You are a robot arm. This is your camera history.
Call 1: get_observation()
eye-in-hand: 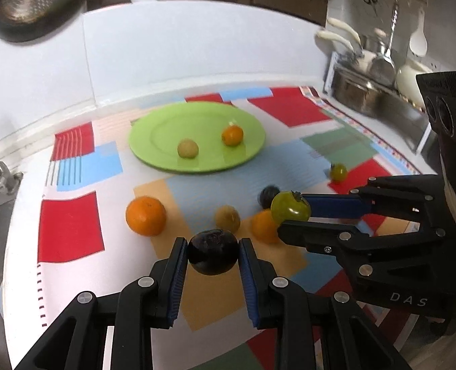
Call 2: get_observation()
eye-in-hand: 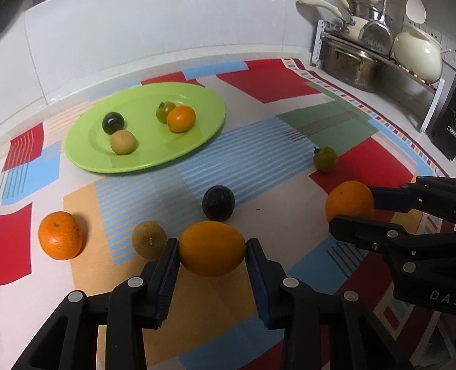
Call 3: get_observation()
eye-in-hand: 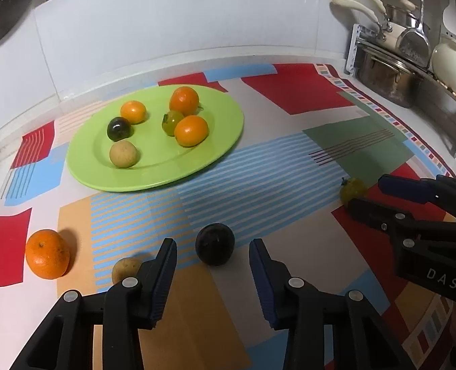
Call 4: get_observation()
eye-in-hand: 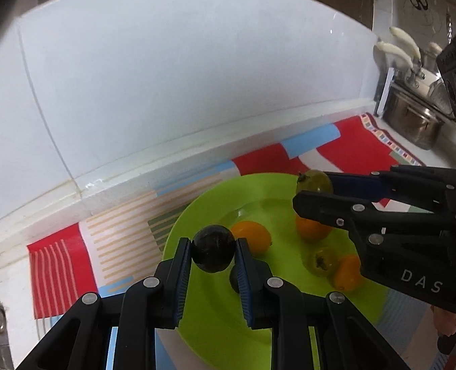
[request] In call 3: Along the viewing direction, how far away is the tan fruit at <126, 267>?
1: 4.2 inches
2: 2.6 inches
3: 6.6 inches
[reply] 1
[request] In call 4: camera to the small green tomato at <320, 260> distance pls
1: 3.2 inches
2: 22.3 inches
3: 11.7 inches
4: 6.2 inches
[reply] 4
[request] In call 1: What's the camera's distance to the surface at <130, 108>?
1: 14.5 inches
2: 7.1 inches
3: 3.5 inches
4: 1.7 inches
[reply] 1
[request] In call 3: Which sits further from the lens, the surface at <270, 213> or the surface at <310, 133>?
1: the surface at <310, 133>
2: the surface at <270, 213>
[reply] 1
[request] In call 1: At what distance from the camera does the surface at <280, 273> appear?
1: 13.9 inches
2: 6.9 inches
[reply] 2
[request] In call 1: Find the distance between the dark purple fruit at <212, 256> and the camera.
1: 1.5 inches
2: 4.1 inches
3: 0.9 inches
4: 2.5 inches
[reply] 2
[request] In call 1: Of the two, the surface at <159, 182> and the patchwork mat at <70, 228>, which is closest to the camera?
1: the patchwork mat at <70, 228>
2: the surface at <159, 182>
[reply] 1
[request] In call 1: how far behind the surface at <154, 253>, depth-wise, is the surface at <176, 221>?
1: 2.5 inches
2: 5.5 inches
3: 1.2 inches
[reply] 3
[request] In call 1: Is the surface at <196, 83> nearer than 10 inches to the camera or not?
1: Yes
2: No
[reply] 2
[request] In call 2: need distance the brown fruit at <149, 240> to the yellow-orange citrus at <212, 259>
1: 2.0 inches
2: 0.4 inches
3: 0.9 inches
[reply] 1
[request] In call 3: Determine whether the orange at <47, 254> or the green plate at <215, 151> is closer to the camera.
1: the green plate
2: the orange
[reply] 2
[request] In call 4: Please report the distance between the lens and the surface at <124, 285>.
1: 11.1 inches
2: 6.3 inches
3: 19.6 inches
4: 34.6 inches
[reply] 2
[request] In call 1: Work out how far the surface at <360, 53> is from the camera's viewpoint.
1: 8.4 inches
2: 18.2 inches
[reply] 2
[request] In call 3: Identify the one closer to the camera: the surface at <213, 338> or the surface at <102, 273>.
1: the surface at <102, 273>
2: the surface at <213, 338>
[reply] 2
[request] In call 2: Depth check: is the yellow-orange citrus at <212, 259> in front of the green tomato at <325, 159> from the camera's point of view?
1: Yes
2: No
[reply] 1
